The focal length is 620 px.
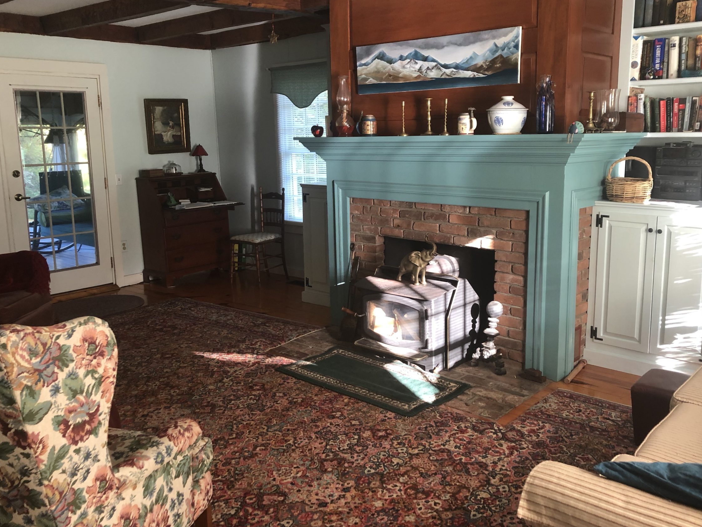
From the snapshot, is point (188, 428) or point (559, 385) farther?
point (559, 385)

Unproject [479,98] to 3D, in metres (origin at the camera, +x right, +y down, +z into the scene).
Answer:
(0.79, -1.01, 3.79)

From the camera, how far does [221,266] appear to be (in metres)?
6.64

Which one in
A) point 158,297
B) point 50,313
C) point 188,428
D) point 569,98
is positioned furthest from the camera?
point 158,297

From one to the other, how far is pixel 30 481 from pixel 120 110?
536 centimetres

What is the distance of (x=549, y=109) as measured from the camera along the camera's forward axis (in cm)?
336

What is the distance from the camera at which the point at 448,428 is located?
10.2ft

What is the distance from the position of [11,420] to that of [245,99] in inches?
221

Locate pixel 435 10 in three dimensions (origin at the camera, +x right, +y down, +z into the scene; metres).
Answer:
(0.53, -1.58, 3.86)

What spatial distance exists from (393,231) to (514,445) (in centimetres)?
185

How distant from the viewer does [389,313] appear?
4.02m

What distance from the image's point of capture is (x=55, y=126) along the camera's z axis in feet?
19.1

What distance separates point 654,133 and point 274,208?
12.6ft

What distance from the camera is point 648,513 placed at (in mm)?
1310

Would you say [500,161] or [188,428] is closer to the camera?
[188,428]

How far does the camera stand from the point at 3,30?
17.7 ft

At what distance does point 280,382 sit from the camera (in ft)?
12.4

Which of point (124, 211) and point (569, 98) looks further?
point (124, 211)

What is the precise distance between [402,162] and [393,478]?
84.4 inches

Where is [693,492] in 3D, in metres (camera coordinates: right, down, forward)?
(0.72, 0.48, 1.30)

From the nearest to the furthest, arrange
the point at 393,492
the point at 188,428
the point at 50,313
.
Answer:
the point at 188,428 < the point at 393,492 < the point at 50,313

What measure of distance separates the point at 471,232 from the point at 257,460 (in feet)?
6.30

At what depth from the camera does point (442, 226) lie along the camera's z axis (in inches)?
160
